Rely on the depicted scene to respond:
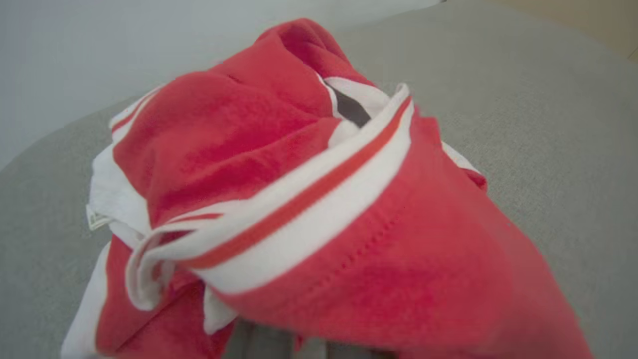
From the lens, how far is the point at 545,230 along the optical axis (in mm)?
187

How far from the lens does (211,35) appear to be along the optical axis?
40.2 cm

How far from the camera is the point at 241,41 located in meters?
0.437

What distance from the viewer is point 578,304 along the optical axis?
0.518 ft

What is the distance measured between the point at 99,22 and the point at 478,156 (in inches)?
18.84

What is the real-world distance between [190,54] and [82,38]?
14.5 centimetres

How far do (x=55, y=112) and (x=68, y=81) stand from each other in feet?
0.157

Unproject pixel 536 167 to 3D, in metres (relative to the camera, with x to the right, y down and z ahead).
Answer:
(0.199, -0.030, 0.217)

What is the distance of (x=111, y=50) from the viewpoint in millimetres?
321

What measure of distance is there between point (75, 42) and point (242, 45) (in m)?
0.246

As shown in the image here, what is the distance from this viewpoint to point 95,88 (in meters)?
0.333

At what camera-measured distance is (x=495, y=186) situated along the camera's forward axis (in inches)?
7.99

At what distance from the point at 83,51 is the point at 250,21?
262 millimetres

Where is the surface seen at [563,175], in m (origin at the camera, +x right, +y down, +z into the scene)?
(0.215, -0.022, 0.205)

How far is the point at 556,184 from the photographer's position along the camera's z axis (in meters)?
0.207

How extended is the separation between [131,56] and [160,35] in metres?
0.053

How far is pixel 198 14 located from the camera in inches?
14.48

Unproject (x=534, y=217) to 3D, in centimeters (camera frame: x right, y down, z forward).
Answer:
(17.5, 1.5, 19.2)

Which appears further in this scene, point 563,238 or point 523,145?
point 523,145
